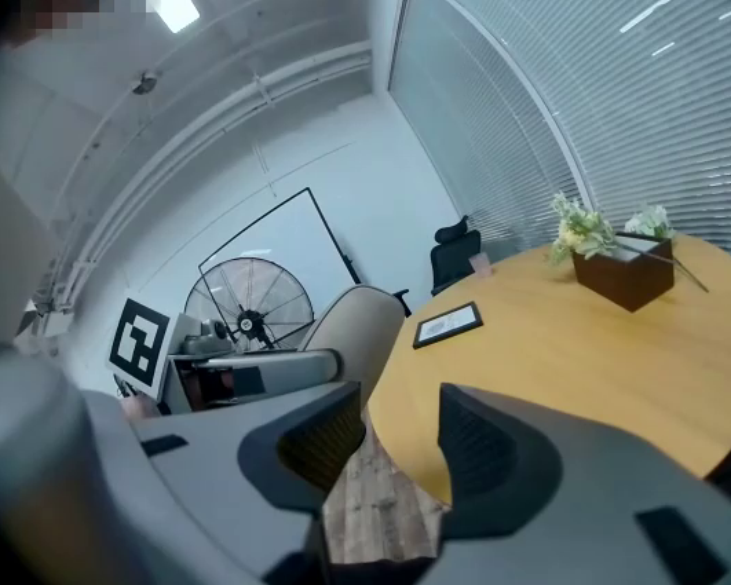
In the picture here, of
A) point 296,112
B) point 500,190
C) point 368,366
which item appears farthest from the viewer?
point 296,112

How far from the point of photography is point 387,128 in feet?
5.181

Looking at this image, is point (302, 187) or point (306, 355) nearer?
point (306, 355)

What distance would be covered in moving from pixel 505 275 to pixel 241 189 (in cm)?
225.9

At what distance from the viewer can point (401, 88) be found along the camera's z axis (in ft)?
3.969

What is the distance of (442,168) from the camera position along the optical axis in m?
1.370

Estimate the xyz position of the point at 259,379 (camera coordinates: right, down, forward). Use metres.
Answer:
(-0.074, 0.060, 0.135)

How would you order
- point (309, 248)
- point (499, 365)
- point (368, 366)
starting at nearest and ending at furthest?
point (368, 366) < point (499, 365) < point (309, 248)

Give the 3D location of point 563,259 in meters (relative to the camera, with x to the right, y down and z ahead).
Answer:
(0.470, -0.076, 0.360)

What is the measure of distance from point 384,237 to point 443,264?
0.547 m

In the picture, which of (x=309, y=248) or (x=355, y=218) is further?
(x=355, y=218)

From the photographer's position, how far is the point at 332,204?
172.2 cm

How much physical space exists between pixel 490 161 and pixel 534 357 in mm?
1104

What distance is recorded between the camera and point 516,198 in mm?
856

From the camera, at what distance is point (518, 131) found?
618 millimetres

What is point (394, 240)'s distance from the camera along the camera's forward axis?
66.69 inches

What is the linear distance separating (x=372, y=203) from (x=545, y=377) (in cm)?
171.3

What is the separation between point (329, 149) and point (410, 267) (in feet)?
4.311

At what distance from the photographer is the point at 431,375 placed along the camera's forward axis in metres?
0.412

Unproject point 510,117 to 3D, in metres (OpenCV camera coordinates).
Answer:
(0.615, -0.785, 0.608)

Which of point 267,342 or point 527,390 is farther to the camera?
point 267,342

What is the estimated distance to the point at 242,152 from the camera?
1729 mm

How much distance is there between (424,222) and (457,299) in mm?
1120
